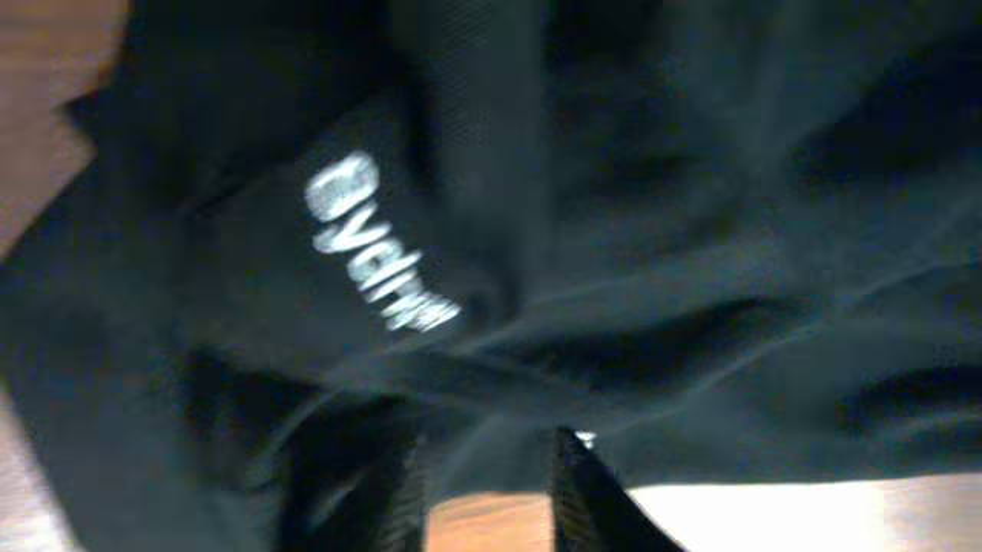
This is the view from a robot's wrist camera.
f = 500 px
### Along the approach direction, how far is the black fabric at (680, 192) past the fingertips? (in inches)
2

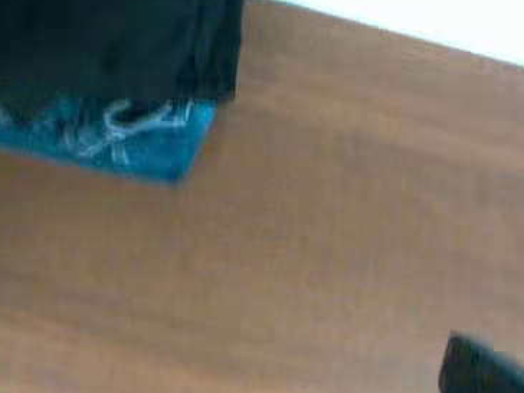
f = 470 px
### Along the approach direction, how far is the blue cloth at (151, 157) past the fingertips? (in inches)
14

